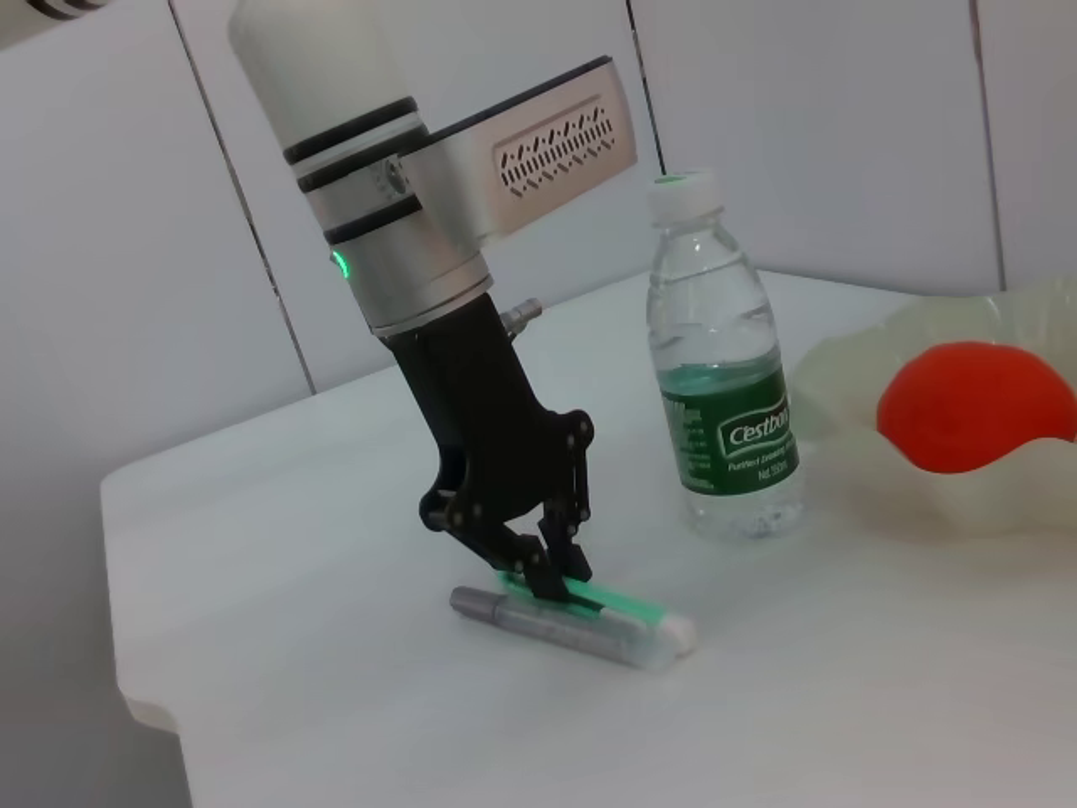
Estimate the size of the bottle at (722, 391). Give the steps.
Actual size ≈ 17.7 cm
Opposite edges: (684, 174), (748, 537)
Apparent size = √((748 - 684)² + (537 - 174)²) = 369 px
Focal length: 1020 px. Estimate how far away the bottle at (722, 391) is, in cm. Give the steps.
Distance from the camera = focal length × actual size / apparent size = 1020 × 17.7 / 369 = 48.9 cm
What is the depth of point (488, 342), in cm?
40.6
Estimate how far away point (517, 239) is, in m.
0.999
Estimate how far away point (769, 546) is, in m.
0.489
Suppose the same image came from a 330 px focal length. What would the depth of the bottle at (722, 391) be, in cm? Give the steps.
Distance from the camera = focal length × actual size / apparent size = 330 × 17.7 / 369 = 15.8 cm
